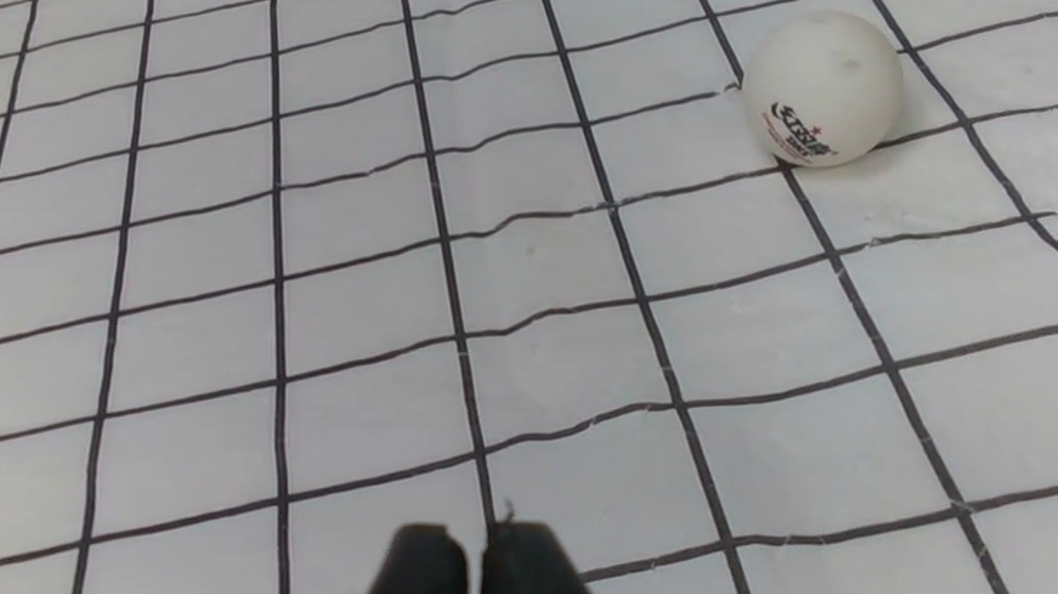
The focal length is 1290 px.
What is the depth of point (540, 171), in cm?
36.4
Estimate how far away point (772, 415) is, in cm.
28.6
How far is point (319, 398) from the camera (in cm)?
31.5
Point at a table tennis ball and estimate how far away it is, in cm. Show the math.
Position in the image: (822, 78)
Opposite edges: (790, 21), (857, 156)
Apparent span = √((857 - 790)² + (156 - 21)²) = 151 px
Physical span ≈ 3.8 cm
Depth = focal length × physical span / apparent span = 1290 × 3.8 / 151 = 32.5 cm
